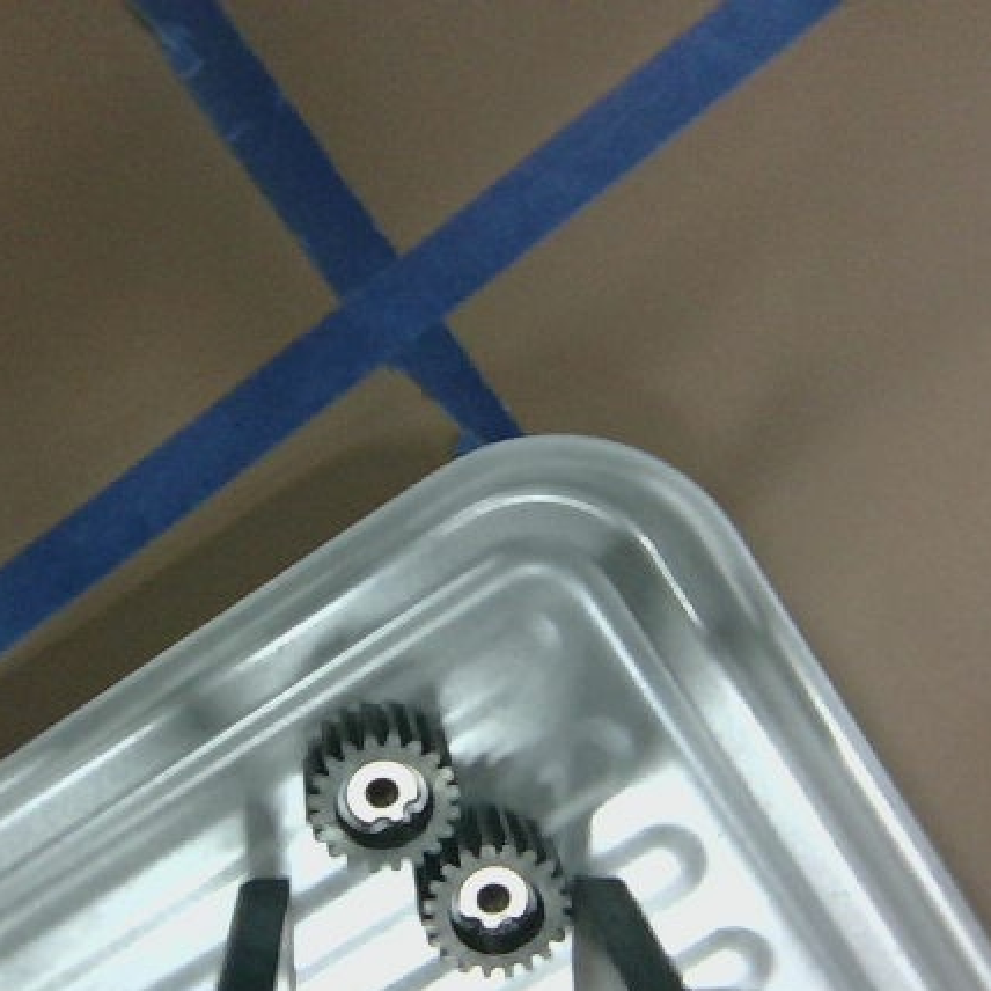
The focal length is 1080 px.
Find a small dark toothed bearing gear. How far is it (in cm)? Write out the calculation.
Position in the image: (380, 776)
Edges: (382, 705), (382, 867)
Apparent span = 867 - 705 = 162 px
Real span ~ 2.2 cm
Depth = focal length * real span / apparent span = 1080 * 2.2 / 162 = 14.7 cm
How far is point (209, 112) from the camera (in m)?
0.143
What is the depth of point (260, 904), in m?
0.149
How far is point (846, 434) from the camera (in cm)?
15.1
